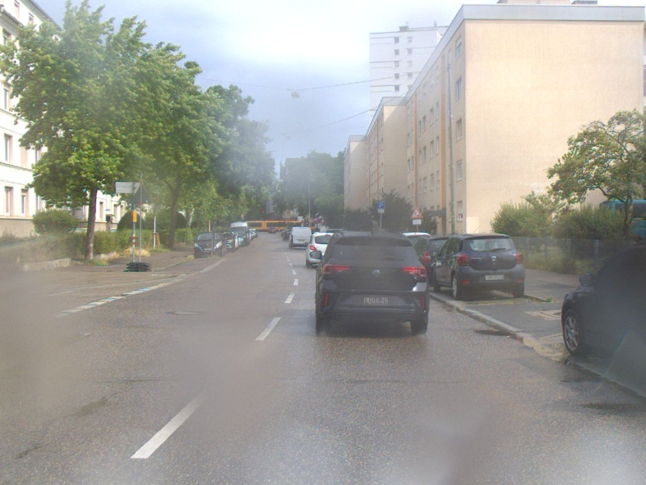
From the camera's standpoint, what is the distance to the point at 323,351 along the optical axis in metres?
10.8

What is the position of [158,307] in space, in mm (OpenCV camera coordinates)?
(-3284, 1237, 16100)

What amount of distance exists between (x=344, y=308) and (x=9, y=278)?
67.5 feet

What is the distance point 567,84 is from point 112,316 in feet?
149

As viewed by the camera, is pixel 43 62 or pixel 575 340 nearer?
pixel 575 340

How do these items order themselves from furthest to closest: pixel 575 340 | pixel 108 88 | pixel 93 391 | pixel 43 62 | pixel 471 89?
pixel 471 89, pixel 108 88, pixel 43 62, pixel 575 340, pixel 93 391

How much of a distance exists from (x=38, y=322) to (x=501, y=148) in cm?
4391

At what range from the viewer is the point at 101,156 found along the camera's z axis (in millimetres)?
32915

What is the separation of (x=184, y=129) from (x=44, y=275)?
33.9 ft

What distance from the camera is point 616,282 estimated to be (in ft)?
31.2

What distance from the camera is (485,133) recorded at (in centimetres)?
5325

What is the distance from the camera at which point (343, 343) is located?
450 inches

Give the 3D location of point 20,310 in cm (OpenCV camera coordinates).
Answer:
(-570, 122, 1539)

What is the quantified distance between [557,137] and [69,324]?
45610 millimetres

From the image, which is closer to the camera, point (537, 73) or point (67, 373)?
point (67, 373)

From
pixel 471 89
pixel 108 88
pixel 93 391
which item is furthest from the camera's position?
pixel 471 89

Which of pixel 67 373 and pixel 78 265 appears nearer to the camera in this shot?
pixel 67 373

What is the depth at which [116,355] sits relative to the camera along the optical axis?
10098 millimetres

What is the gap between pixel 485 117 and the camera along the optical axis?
53.3m

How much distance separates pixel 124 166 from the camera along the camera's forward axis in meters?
33.9

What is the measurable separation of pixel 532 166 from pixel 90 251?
101ft

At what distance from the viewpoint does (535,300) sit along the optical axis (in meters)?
17.3

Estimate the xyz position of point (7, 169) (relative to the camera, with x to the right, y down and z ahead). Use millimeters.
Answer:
(-19027, -4236, 49219)
